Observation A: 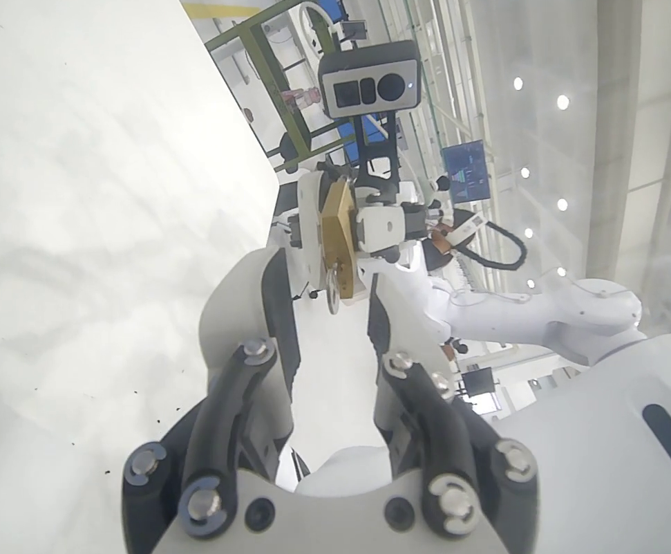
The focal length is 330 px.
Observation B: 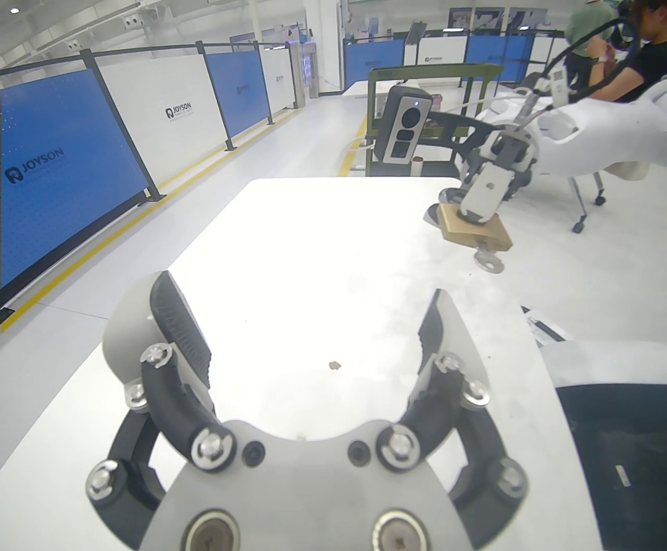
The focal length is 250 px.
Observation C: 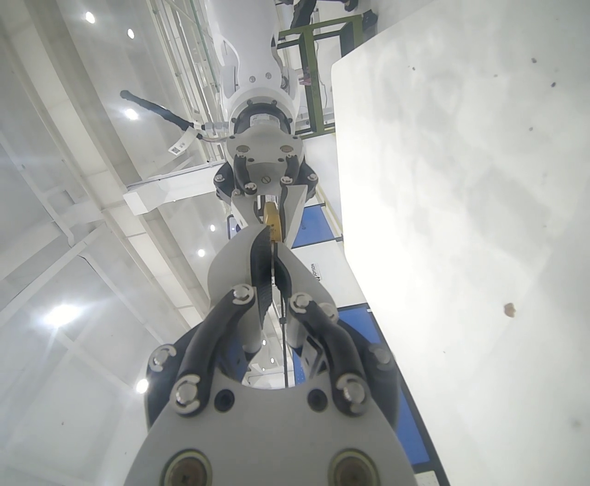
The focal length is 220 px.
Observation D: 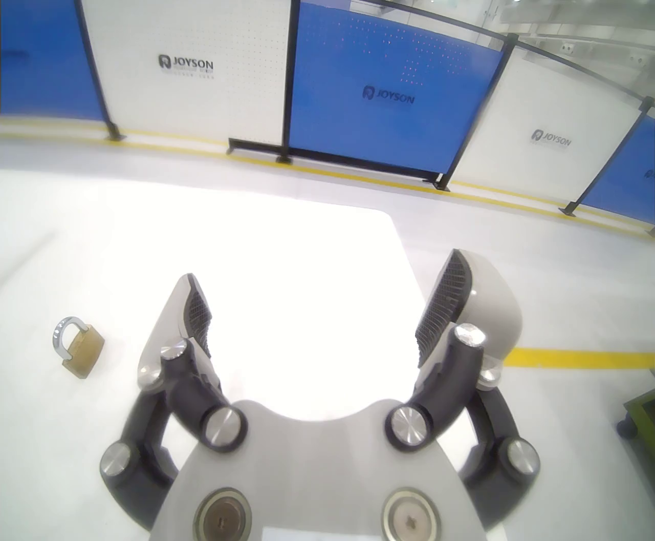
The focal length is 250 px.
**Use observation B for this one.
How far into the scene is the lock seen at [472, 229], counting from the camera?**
0.16 metres

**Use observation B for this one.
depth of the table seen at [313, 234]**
0.52 metres

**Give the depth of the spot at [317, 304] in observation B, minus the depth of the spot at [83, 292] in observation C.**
-2.46 metres

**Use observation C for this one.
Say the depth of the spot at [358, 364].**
0.07 metres

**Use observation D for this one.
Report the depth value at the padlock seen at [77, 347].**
0.23 metres

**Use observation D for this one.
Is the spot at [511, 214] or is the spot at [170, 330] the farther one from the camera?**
the spot at [511, 214]

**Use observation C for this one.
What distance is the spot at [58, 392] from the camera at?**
2.35 metres

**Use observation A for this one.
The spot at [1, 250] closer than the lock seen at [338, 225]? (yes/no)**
no

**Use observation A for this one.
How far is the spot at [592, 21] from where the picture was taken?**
3.19 metres

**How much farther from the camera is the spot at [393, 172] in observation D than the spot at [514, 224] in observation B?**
0.73 metres

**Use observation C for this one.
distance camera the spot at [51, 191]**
2.72 metres

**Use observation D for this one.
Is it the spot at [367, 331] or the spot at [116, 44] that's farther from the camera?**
the spot at [116, 44]

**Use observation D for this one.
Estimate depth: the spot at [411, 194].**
2.10 metres

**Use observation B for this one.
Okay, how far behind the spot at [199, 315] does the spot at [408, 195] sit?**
0.22 metres

